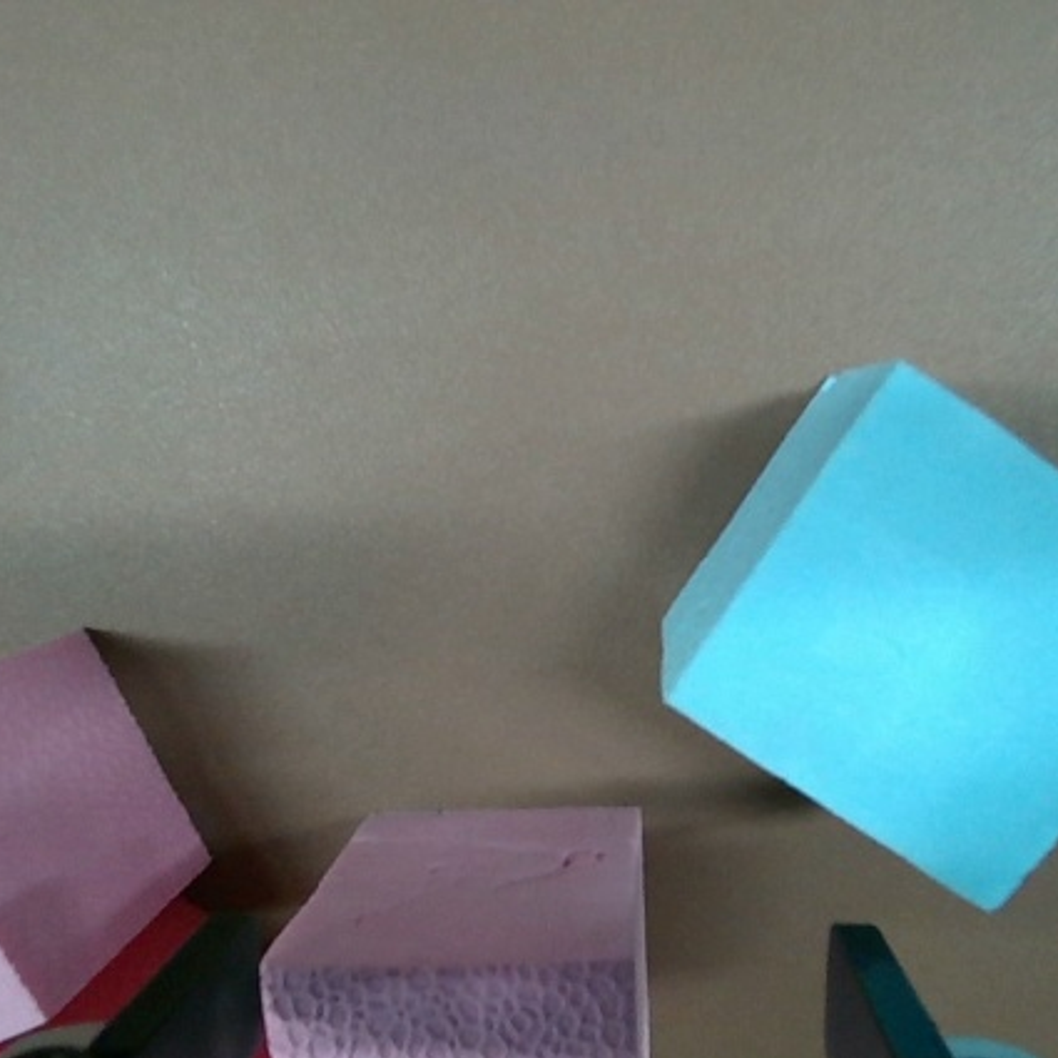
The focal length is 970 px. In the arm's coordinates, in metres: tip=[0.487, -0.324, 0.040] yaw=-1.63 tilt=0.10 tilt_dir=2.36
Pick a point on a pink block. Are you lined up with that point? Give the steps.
Pink block: pixel (461, 982)
Where the gripper would land: (544, 972)
Error right in the picture ≈ -0.011 m
Error up in the picture ≈ 0.007 m
Picture right, in the arm's axes = (cos(yaw), sin(yaw)) = (cos(-1.63), sin(-1.63)) = (-0.059, -0.998)
Picture up, in the arm's axes = (-sin(yaw), cos(yaw)) = (0.998, -0.059)
Move = error right × picture right + error up × picture up = -0.011 × (-0.059, -0.998) + 0.007 × (0.998, -0.059) = (0.008, 0.011) m
Goal = tip + move = (0.487, -0.324) + (0.008, 0.011) = (0.495, -0.313) m
Length of the move = √(0.008² + 0.011²) = 0.014 m
Lined up (within 0.02 m)? 0.014 < 0.02, so yes
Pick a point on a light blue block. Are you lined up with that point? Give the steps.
Light blue block: pixel (959, 658)
Where the gripper would land: (544, 972)
Error right in the picture ≈ 0.063 m
Error up in the picture ≈ 0.058 m
Picture right, in the arm's axes = (cos(yaw), sin(yaw)) = (cos(-1.63), sin(-1.63)) = (-0.059, -0.998)
Picture up, in the arm's axes = (-sin(yaw), cos(yaw)) = (0.998, -0.059)
Move = error right × picture right + error up × picture up = 0.063 × (-0.059, -0.998) + 0.058 × (0.998, -0.059) = (0.054, -0.066) m
Goal = tip + move = (0.487, -0.324) + (0.054, -0.066) = (0.541, -0.390) m
Length of the move = √(0.054² + (-0.066)²) = 0.085 m
Lined up (within 0.02 m)? 0.085 ≥ 0.02, so no
